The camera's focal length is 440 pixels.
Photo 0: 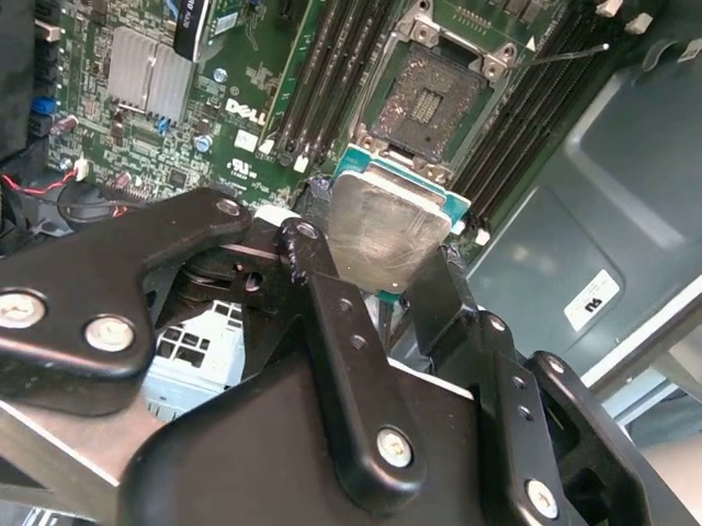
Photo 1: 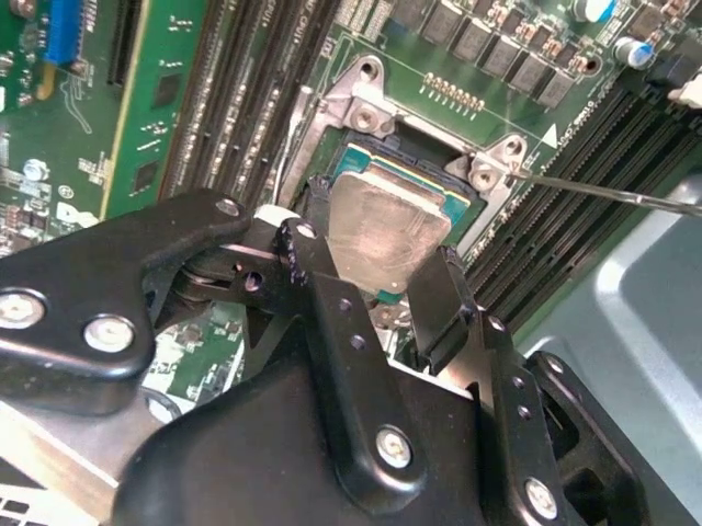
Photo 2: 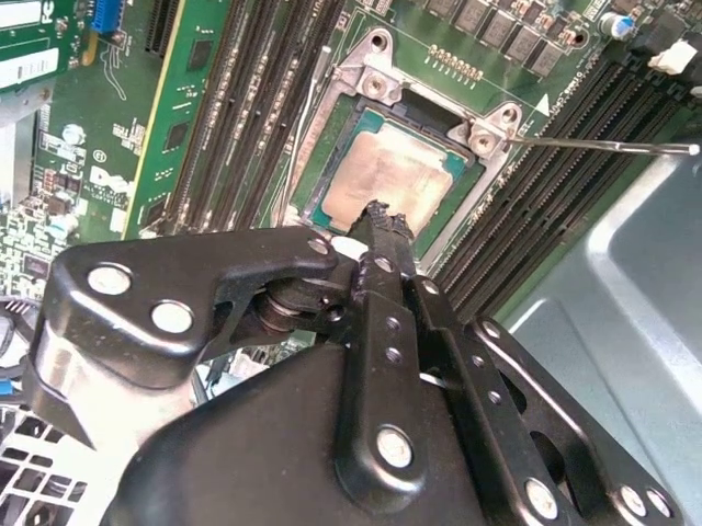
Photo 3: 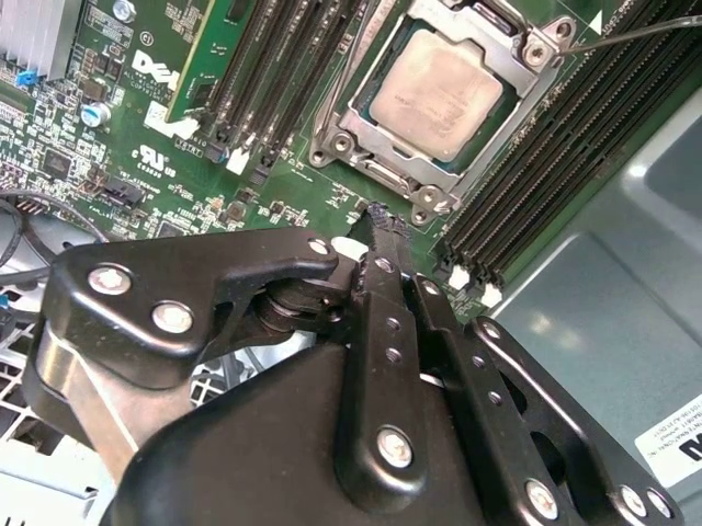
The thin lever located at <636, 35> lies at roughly 14 centimeters from the camera.
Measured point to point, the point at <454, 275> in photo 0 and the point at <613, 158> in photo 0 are 16 centimeters apart.
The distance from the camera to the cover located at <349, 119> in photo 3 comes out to 18 centimeters.
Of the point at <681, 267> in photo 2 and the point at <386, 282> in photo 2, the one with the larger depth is the point at <681, 267> in photo 2.
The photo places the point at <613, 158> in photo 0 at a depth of 24 centimeters.
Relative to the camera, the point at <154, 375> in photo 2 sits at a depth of 6 centimeters.
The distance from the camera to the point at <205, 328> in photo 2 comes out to 7 centimeters.
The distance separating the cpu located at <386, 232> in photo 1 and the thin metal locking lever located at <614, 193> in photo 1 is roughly 7 centimeters.
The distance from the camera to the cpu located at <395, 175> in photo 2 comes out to 17 centimeters.
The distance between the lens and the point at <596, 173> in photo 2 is 18 centimeters.
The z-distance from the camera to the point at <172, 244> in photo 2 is 8 centimeters.
